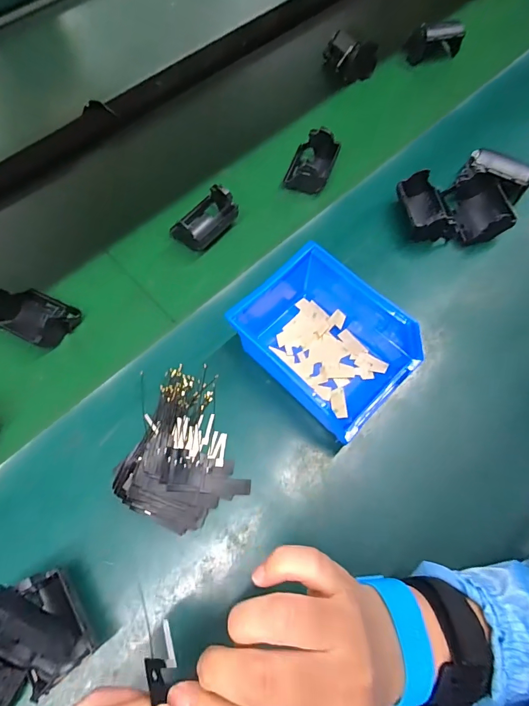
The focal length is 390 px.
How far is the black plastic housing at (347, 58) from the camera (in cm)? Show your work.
Endpoints: (344, 31), (344, 85)
Real size ≈ 7.8 cm
Size in the image = 85 - 31 = 54 px
Depth = focal length × real size / size in the image = 390 × 7.8 / 54 = 56.3 cm
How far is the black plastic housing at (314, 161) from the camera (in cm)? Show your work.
Endpoints: (328, 130), (298, 192)
Real size ≈ 8.3 cm
Size in the image = √((328 - 298)² + (192 - 130)²) = 69 px
Depth = focal length × real size / size in the image = 390 × 8.3 / 69 = 46.9 cm
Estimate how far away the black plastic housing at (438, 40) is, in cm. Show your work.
Endpoints: (404, 48), (465, 35)
Real size ≈ 8.8 cm
Size in the image = √((465 - 404)² + (48 - 35)²) = 62 px
Depth = focal length × real size / size in the image = 390 × 8.8 / 62 = 55.4 cm
